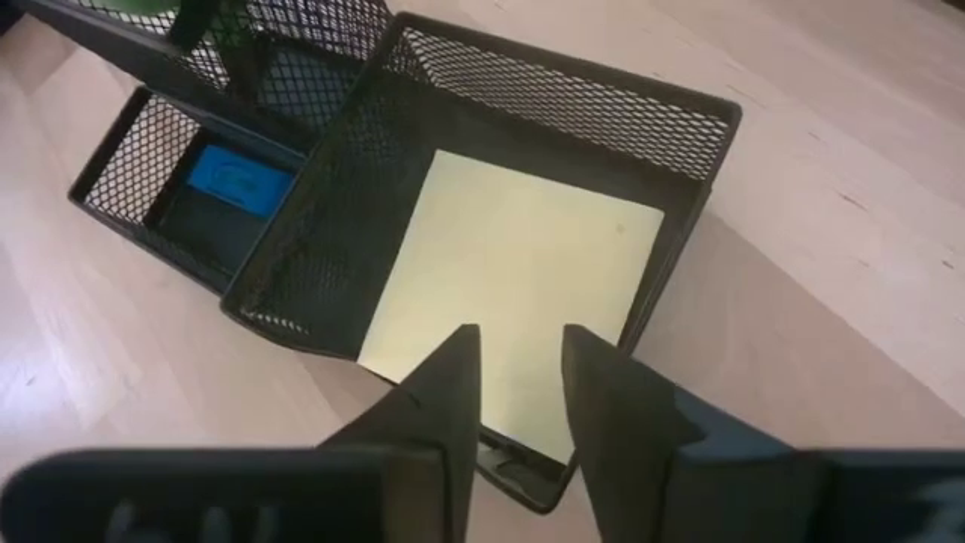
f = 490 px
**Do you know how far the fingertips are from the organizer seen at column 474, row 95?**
Right now, the organizer seen at column 474, row 95 is 10.4 cm from the gripper tips.

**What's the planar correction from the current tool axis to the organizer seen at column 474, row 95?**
The in-plane displacement from the gripper axis to the organizer seen at column 474, row 95 amounts to 1.3 cm to the left and 5.2 cm up.

